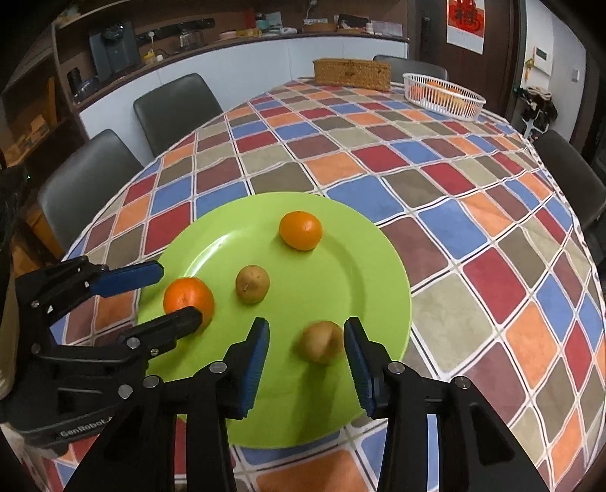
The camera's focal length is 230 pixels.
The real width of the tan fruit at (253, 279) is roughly 2.6 cm.
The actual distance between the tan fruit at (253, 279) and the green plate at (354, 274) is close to 7.7 cm.
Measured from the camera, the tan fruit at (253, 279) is 16.4 cm away.
